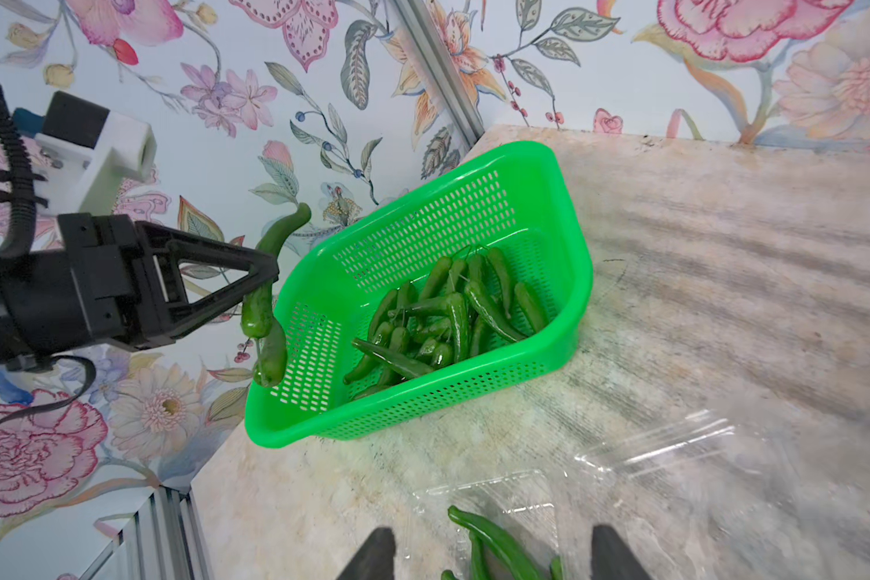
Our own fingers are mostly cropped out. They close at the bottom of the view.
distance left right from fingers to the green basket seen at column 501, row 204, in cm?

right: 1.0

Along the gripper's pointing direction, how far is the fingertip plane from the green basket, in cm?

43.0

